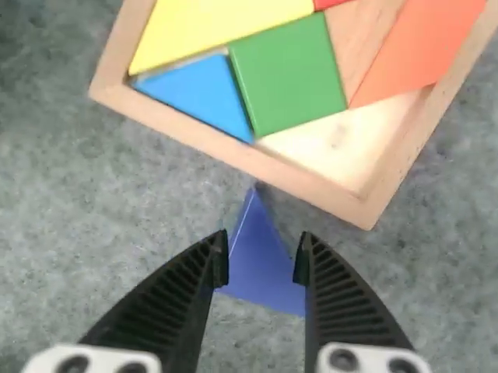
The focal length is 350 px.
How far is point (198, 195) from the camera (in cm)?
15.5
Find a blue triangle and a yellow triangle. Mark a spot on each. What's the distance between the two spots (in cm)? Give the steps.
Blue triangle: pixel (199, 88), depth ≈ 13.9 cm
Yellow triangle: pixel (184, 29), depth ≈ 13.4 cm
Gap in the image plane ≈ 2.2 cm
Depth gap = 13.9 − 13.4 = 0.5 cm
Straight-line distance = √(gap in the image plane² + depth gap²) = √(2.2² + 0.5²) = 2.3 cm
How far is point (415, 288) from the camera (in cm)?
17.3
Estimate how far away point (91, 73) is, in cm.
14.4
